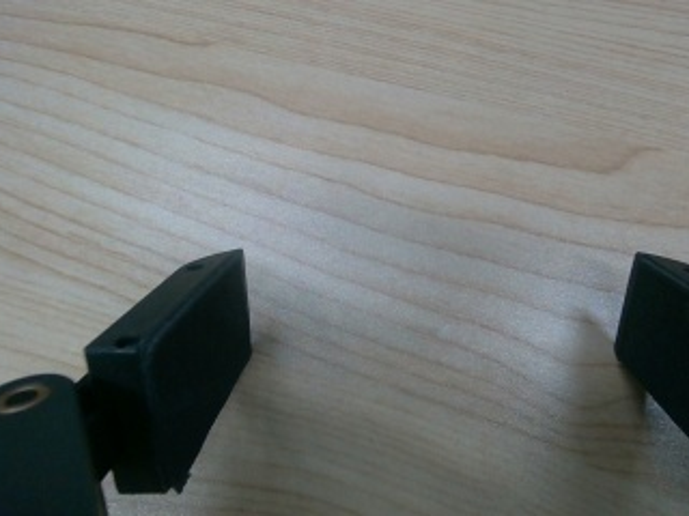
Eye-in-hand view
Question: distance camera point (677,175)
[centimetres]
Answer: approximately 12.7 centimetres

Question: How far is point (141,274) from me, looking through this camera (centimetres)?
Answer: approximately 13.1 centimetres

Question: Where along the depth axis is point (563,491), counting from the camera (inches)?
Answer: approximately 4.0 inches

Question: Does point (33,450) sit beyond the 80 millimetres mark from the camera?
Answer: no

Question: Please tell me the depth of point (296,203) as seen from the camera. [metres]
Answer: approximately 0.135 metres

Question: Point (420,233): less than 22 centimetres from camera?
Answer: yes

